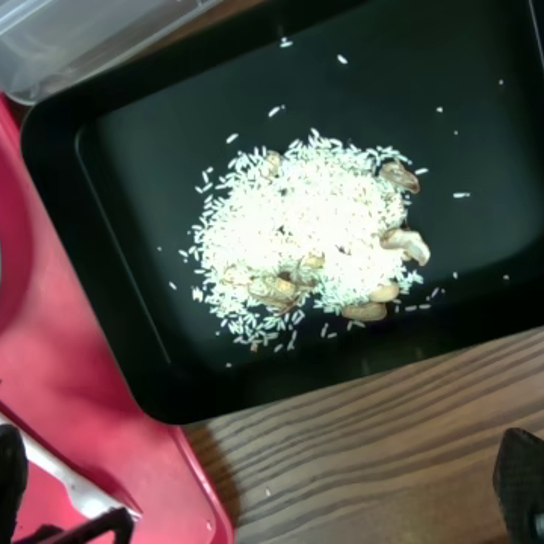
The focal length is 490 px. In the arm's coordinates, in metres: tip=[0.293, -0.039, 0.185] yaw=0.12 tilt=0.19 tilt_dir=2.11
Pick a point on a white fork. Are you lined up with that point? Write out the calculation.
White fork: pixel (85, 497)
Spot straight below the gripper: (288, 249)
Gap right in the picture ≈ -0.138 m
Gap up in the picture ≈ -0.181 m
Picture right, in the arm's axes = (cos(yaw), sin(yaw)) = (cos(0.12), sin(0.12)) = (0.993, 0.120)
Picture up, in the arm's axes = (-sin(yaw), cos(yaw)) = (-0.120, 0.993)
Move = gap right × picture right + gap up × picture up = -0.138 × (0.993, 0.120) + (-0.181) × (-0.120, 0.993) = (-0.115, -0.196) m
Goal = tip + move = (0.293, -0.039) + (-0.115, -0.196) = (0.178, -0.235) m
Length of the move = √((-0.115)² + (-0.196)²) = 0.227 m
Lined up (within 0.02 m)? 0.227 ≥ 0.02, so no
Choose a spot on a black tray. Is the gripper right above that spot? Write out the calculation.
Black tray: pixel (124, 136)
Spot straight below the gripper: (288, 249)
Gap right in the picture ≈ -0.092 m
Gap up in the picture ≈ 0.061 m
Picture right, in the arm's axes = (cos(yaw), sin(yaw)) = (cos(0.12), sin(0.12)) = (0.993, 0.120)
Picture up, in the arm's axes = (-sin(yaw), cos(yaw)) = (-0.120, 0.993)
Move = gap right × picture right + gap up × picture up = -0.092 × (0.993, 0.120) + 0.061 × (-0.120, 0.993) = (-0.099, 0.050) m
Goal = tip + move = (0.293, -0.039) + (-0.099, 0.050) = (0.194, 0.011) m
Length of the move = √((-0.099)² + 0.050²) = 0.111 m
Lined up (within 0.02 m)? 0.111 ≥ 0.02, so no
